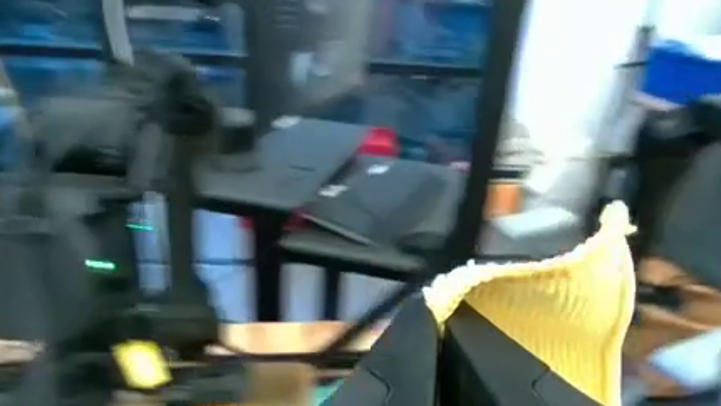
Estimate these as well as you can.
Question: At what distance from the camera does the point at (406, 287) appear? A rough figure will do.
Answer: about 0.71 meters

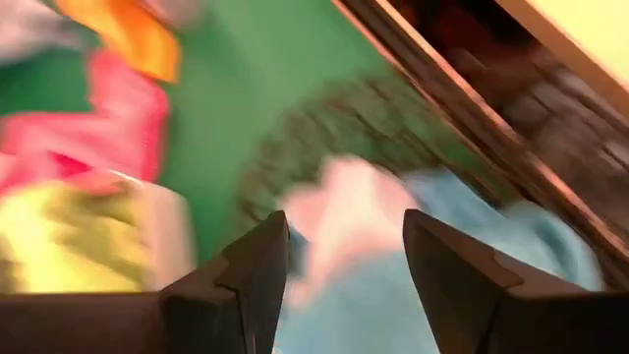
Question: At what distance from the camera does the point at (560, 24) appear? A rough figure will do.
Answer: about 0.30 meters

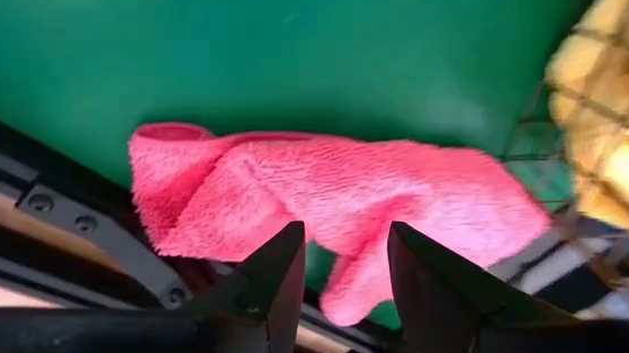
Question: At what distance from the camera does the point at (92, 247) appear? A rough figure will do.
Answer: about 0.20 meters

